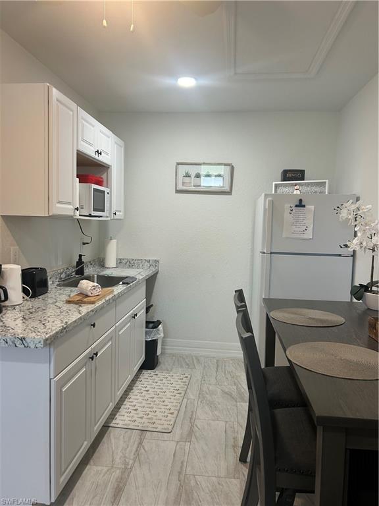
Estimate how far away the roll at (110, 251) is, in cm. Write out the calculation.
Endpoints: (111, 238), (110, 268)
Physical size ≈ 31.2 cm
Apparent size = √((111 − 110)² + (268 − 238)²) = 30 px
Focal length ≈ 380 px
Distance from the camera = focal length × physical size / apparent size = 380 × 31.2 / 30 = 395.2 cm
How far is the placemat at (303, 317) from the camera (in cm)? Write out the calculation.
Endpoints: (269, 313), (344, 322)
Physical size ≈ 40.5 cm
Apparent size = √((344 − 269)² + (322 − 313)²) = 76 px
Distance from the camera = focal length × physical size / apparent size = 380 × 40.5 / 76 = 202.5 cm
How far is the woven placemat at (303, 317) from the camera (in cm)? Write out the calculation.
Endpoints: (270, 313), (344, 321)
Physical size ≈ 40.3 cm
Apparent size = √((344 − 270)² + (321 − 313)²) = 74 px
Distance from the camera = focal length × physical size / apparent size = 380 × 40.3 / 74 = 206.9 cm
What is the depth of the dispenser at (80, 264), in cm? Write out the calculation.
Endpoints: (79, 253), (79, 276)
Physical size ≈ 20.2 cm
Apparent size = 276 − 253 = 23 px
Distance from the camera = focal length × physical size / apparent size = 380 × 20.2 / 23 = 333.7 cm
